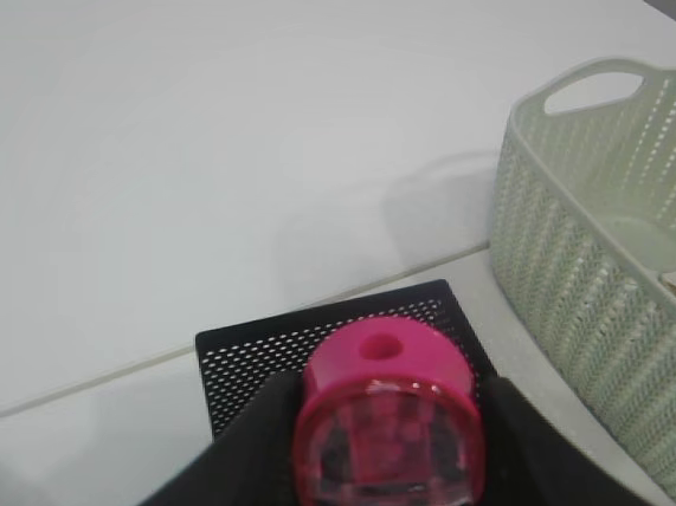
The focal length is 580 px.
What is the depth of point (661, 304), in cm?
20.0
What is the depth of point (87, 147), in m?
0.355
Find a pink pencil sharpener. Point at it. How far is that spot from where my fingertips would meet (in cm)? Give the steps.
Where the fingertips would meet: at (390, 417), depth ≈ 12.0 cm
Pink pencil sharpener: at (391, 440), depth ≈ 10.2 cm
Forward = object depth − fingertip depth = 10.2 − 12.0 = -1.8 cm
Right of the fingertips ≈ 0.0 cm
Down from the fingertips ≈ -0.1 cm
Distance = √(forward² + right² + down²) = √((-1.8)² + 0.0² + (-0.1)²) = 1.8 cm
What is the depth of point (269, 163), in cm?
36.6
